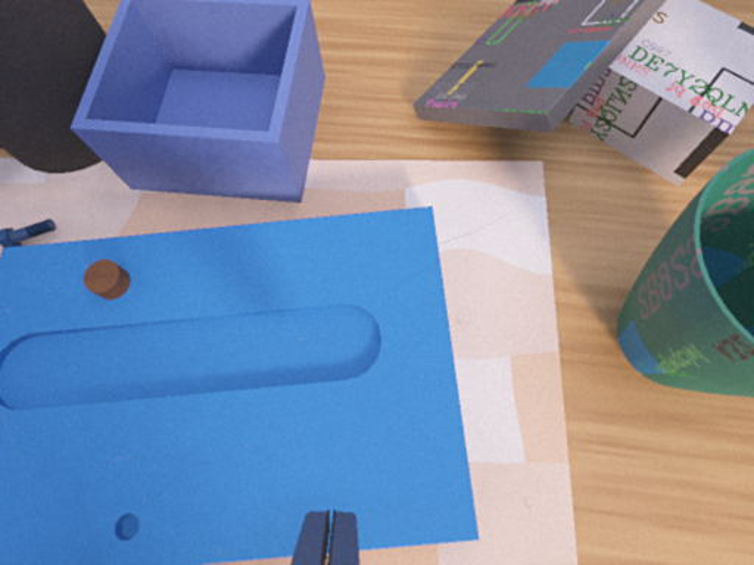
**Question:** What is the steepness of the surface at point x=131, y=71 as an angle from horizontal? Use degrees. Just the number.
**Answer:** 90

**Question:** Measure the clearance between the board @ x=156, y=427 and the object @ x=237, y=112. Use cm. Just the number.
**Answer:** 1.7

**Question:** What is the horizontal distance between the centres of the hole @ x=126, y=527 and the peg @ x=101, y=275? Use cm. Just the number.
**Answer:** 9.3

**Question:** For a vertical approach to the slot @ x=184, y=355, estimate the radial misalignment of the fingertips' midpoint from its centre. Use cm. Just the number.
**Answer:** 8.3

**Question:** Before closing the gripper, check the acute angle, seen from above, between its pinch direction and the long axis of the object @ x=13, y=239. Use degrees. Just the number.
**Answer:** 22

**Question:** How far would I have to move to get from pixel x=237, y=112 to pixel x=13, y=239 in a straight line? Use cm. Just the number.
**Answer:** 11.8

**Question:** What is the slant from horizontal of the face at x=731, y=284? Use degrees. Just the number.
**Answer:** 78

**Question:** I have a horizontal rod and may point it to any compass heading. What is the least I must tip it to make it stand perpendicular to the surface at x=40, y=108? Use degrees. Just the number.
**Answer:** 0

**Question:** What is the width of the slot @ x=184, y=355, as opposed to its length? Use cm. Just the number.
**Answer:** 3.0

